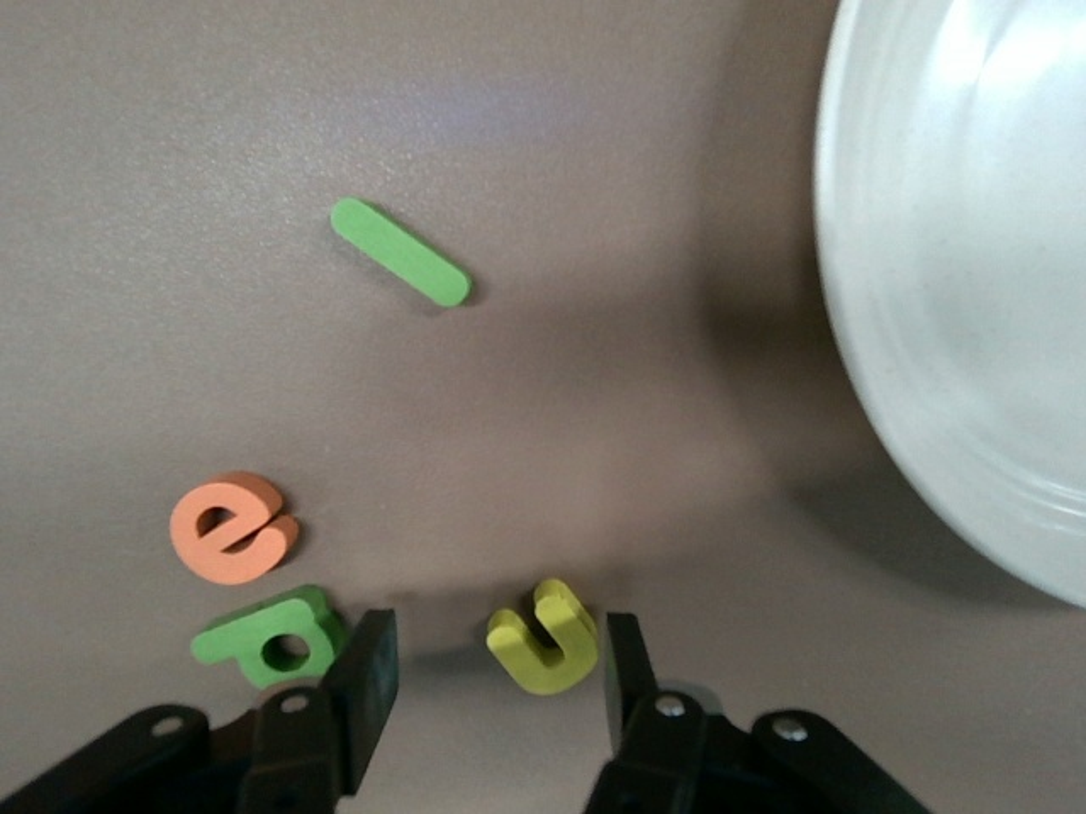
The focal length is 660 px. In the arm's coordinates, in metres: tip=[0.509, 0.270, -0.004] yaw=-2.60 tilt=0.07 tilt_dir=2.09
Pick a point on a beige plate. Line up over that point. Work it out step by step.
Beige plate: pixel (968, 324)
Going straight down, the gripper lands at: (504, 648)
Error right in the image: about 0.105 m
Error up in the image: about 0.079 m
Image right, in the arm's axes = (cos(yaw), sin(yaw)) = (cos(-2.60), sin(-2.60)) = (-0.857, -0.516)
Image up, in the arm's axes = (-sin(yaw), cos(yaw)) = (0.516, -0.857)
Move = error right * image right + error up * image up = 0.105 * (-0.857, -0.516) + 0.079 * (0.516, -0.857) = (-0.049, -0.122) m
Goal = tip + move = (0.509, 0.270) + (-0.049, -0.122) = (0.460, 0.148) m
Distance to move = sqrt((-0.049)^2 + (-0.122)^2) = 0.131 m
Lined up to begin with (within 0.02 m)? 0.131 >= 0.02, so no
